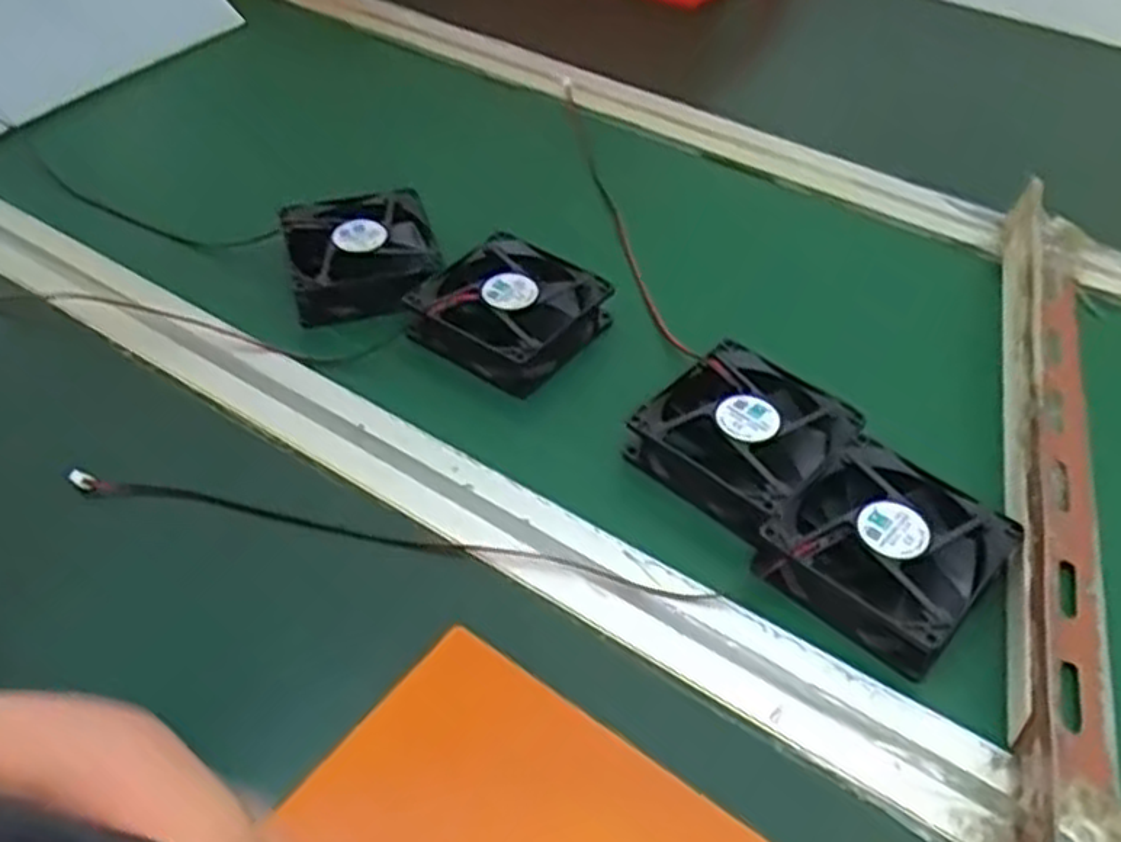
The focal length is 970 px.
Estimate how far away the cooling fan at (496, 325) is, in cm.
50.2
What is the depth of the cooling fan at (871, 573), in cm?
40.1
